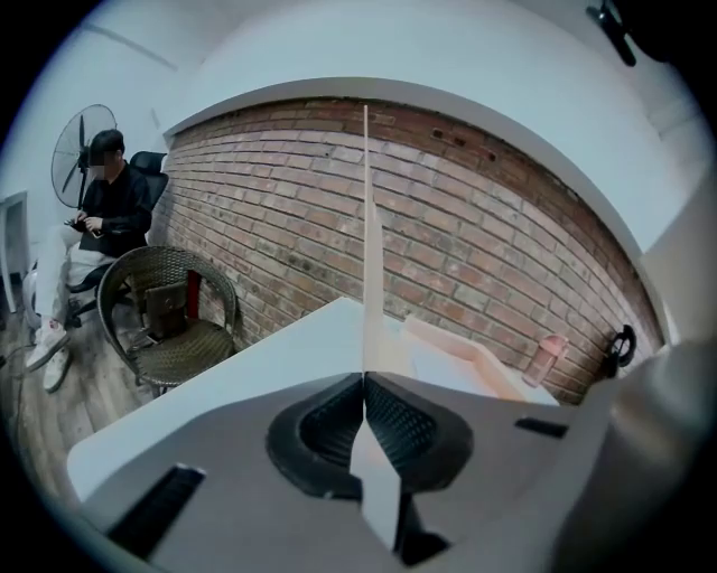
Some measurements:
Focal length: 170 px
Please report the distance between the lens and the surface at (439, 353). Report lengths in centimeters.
37 centimeters
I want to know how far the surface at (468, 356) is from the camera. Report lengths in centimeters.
36 centimeters
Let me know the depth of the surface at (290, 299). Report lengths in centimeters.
60 centimeters
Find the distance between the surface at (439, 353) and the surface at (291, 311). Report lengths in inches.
20 inches
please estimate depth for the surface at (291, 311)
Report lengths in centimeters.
60 centimeters
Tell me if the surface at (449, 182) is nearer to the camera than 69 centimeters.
yes
